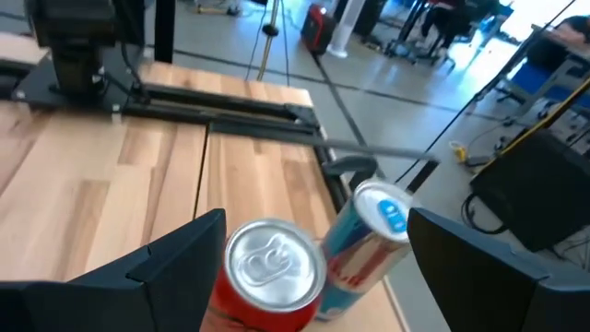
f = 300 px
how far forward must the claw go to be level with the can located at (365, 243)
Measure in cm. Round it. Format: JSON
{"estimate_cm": 6}
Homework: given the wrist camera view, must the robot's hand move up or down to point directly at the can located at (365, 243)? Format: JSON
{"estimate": "down"}
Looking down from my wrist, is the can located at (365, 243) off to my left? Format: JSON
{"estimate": false}
